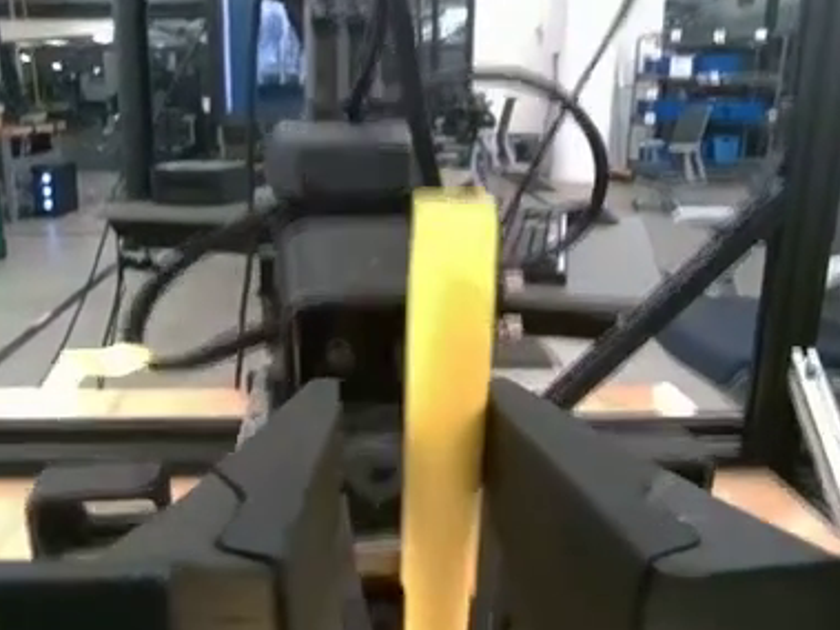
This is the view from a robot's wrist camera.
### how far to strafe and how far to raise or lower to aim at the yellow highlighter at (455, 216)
0.2 inches right; 1.2 inches up

